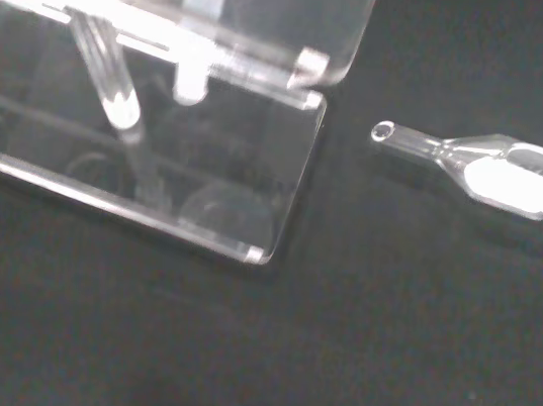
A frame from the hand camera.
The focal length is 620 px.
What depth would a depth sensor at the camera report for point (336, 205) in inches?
12.8 inches.
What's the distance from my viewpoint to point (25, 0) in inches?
13.4 inches.
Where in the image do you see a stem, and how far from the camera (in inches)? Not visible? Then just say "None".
(195, 59), 13.4 inches
